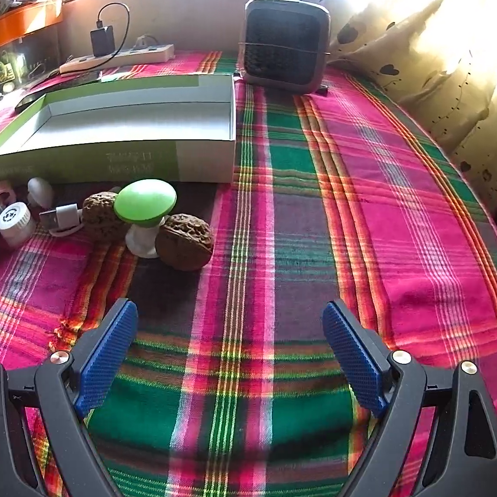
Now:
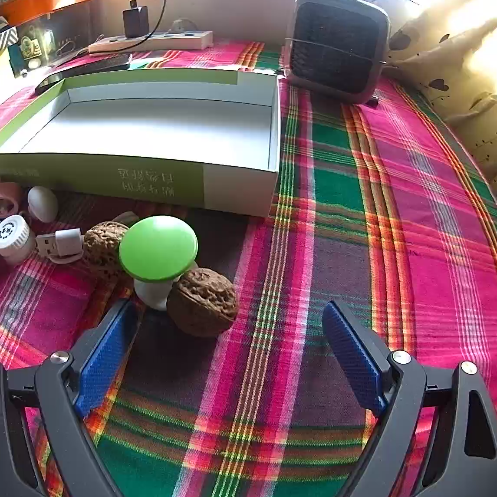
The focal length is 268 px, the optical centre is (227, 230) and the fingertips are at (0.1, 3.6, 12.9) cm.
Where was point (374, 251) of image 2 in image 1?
[327, 200]
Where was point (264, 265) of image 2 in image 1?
[232, 217]
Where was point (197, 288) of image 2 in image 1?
[178, 225]
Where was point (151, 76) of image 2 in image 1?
[122, 86]
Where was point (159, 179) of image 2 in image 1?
[140, 159]
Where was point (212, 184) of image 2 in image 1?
[184, 158]
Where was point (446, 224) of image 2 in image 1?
[396, 178]
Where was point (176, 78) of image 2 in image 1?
[144, 86]
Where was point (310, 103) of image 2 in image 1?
[264, 97]
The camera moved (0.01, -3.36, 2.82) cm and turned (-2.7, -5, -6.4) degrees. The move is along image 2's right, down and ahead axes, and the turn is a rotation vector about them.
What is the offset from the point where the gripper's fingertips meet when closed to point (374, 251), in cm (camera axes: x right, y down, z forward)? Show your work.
Same point in image 1: (327, 200)
Lens distortion: large, but it mostly cancels out here
With the camera's turn undone = (327, 200) rotated by (2.7, 5, 6.4) degrees = (359, 199)
Disparity in y = 199 - 251 = -52 px
Pixels from centre = 199 - 230 = -31 px
Depth = (focal length * move down - pixels from centre * move ahead) / disparity = (268 * (-3.36) - (-31) * 2.82) / (-52) = (-900.48 - (-87.42)) / (-52) = -813.06 / (-52) = 15.6 cm
Right of the camera: about 9.6 cm
Down from the camera: about 1.3 cm
Offset = (right, down, depth) - fingertips = (9.6, 1.3, 15.6) - (0.1, 3.6, 12.9) = (9.5, -2.3, 2.7) cm
If I closed now, would that point be between the fingertips? no
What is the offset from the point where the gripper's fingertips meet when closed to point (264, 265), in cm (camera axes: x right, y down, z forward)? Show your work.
Same point in image 1: (232, 217)
Lens distortion: small
With the camera's turn undone = (232, 217) rotated by (2.7, 5, 6.4) degrees = (258, 206)
Disparity in y = 206 - 265 = -59 px
Pixels from centre = 206 - 230 = -24 px
Depth = (focal length * move down - pixels from centre * move ahead) / disparity = (268 * (-3.36) - (-24) * 2.82) / (-59) = (-900.48 - (-67.68)) / (-59) = -832.8 / (-59) = 14.1 cm
Right of the camera = (x - centre x) * depth / focal length = (264 - 227) * 14.1 / 268 = 1.9 cm
Down from the camera = (y - centre y) * depth / focal length = (265 - 230) * 14.1 / 268 = 1.8 cm
Offset = (right, down, depth) - fingertips = (1.9, 1.8, 14.1) - (0.1, 3.6, 12.9) = (1.8, -1.8, 1.2) cm
If I closed now, would that point be between the fingertips? no
